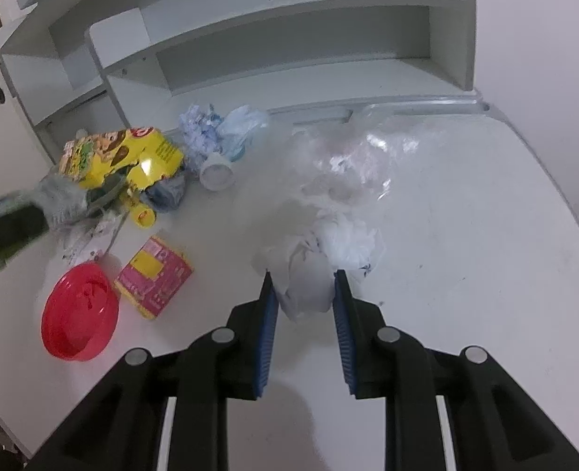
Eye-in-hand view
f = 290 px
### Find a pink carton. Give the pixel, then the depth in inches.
column 153, row 278, 7 inches

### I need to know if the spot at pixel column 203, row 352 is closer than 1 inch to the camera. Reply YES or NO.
NO

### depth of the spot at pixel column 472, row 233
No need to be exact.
6 inches

